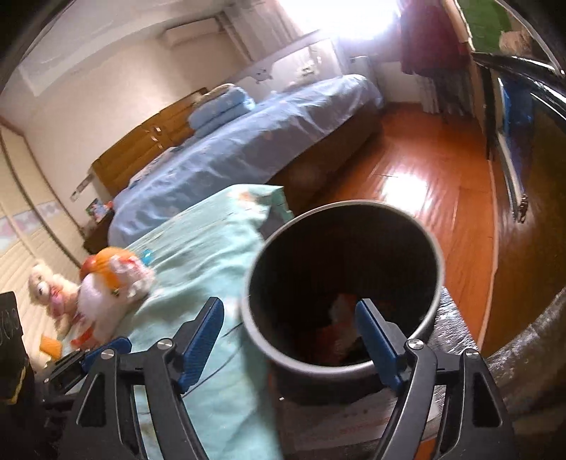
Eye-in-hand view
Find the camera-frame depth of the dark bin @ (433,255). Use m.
about 0.164 meters
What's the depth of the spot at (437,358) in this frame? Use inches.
about 2.5 inches
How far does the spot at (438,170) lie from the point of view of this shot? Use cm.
about 89.8 centimeters
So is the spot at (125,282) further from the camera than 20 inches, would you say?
no
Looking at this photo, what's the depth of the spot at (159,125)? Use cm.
about 196.0 centimeters
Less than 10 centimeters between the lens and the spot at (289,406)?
no
